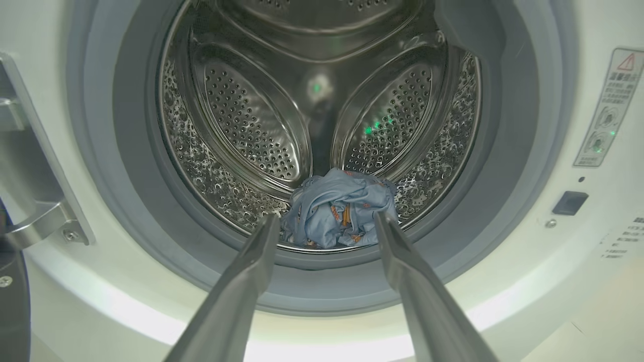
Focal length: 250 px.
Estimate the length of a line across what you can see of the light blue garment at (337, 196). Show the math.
Actual size ~ 9.1 cm
Opposite edges: (335, 168), (341, 244)
Size in pixels = sqrt((341 - 335)**2 + (244 - 168)**2) = 76 px
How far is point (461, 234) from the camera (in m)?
0.201
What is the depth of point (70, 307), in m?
0.183
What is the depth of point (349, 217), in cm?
28.5
